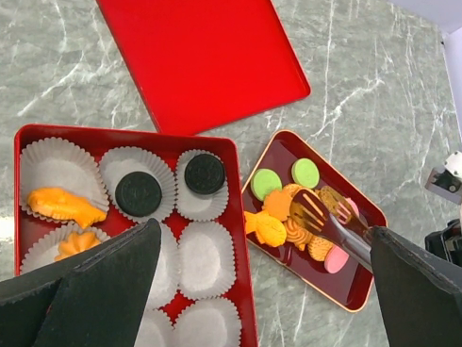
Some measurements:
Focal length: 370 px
Measured from the gripper's fingertips, the closer of the tray at x=96, y=140 and the pink cookie at x=333, y=266 is the tray.
If the robot picked up the orange cookie at x=276, y=204, it would carry it to the tray at x=96, y=140 by moving it to the left in the frame.
Considering only the image's vertical axis, the way the tray at x=96, y=140 lies from the orange cookie at x=276, y=204 is up.
